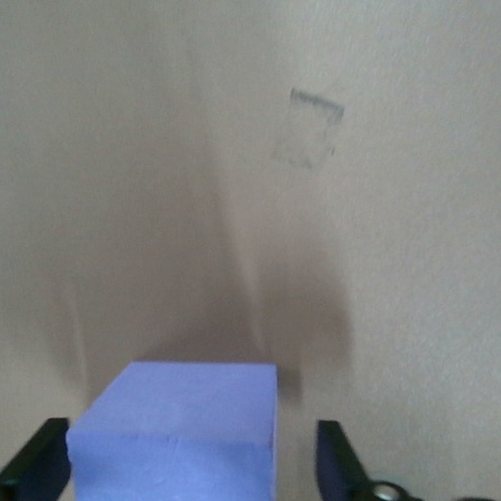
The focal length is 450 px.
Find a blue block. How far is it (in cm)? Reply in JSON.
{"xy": [173, 450], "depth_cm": 12.2}
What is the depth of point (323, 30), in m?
0.154
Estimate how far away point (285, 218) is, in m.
0.167
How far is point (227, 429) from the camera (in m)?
0.127
